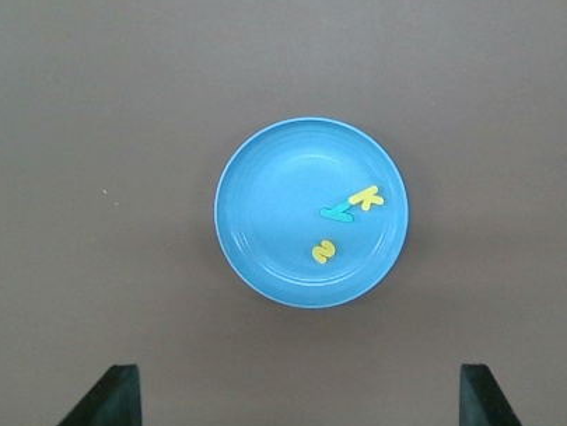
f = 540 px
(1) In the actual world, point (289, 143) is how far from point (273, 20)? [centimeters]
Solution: They're about 13 cm apart.
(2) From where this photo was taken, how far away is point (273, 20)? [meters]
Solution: 0.55 m or so.
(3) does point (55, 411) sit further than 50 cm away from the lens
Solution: Yes.
